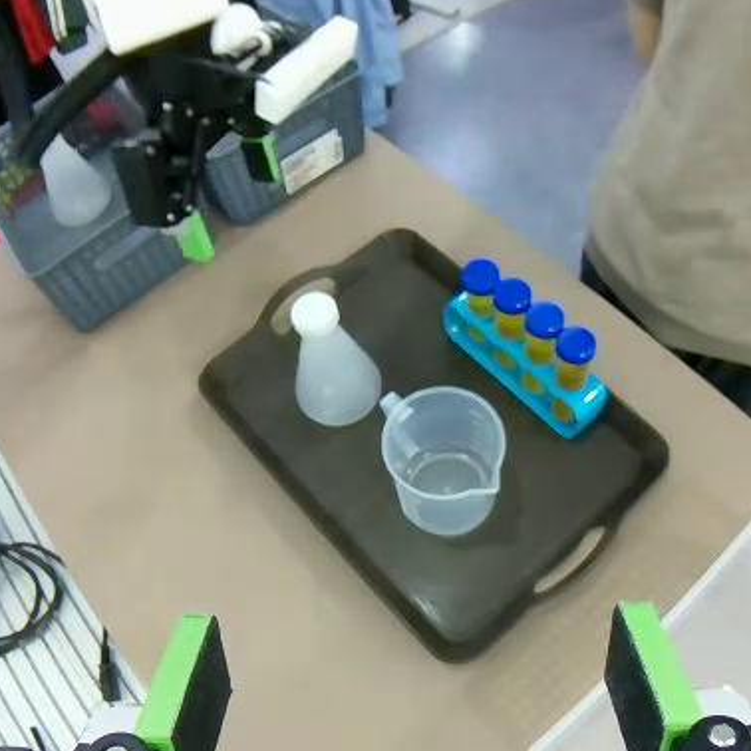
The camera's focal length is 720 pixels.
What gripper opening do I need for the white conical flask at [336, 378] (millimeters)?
Close to 67mm.
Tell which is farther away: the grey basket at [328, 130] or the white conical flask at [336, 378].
The grey basket is the more distant one.
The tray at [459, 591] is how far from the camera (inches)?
24.3in, roughly.
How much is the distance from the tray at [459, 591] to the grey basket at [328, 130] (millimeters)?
Approximately 539mm.
